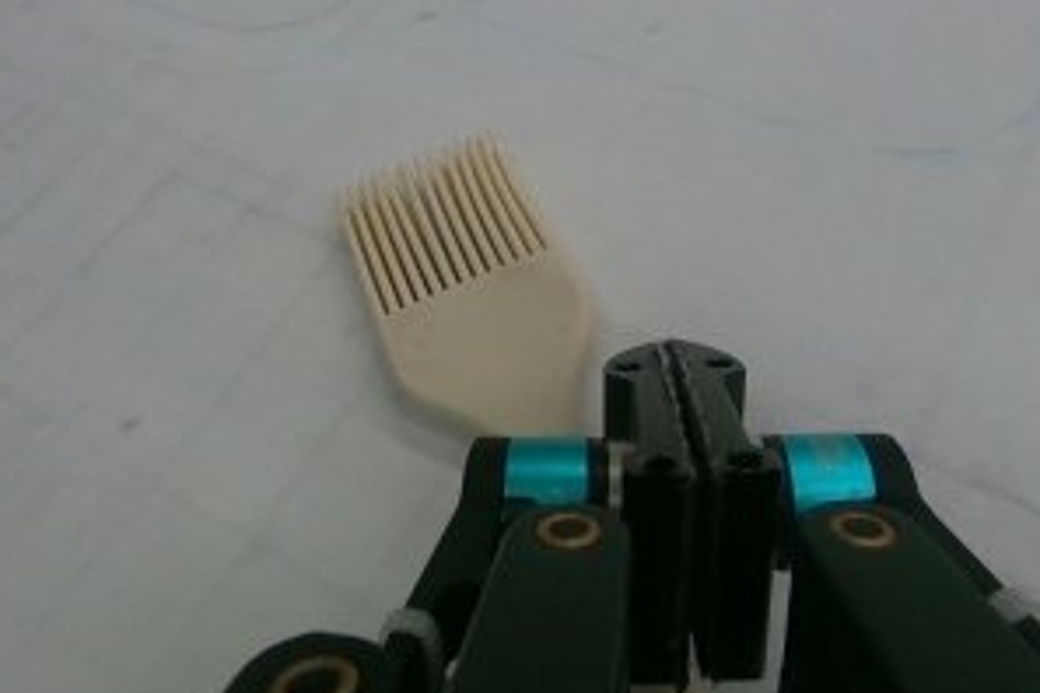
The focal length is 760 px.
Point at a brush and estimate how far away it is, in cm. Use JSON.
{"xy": [467, 292], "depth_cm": 12.4}
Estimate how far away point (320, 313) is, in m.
0.125
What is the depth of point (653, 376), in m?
0.094
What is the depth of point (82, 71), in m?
0.153
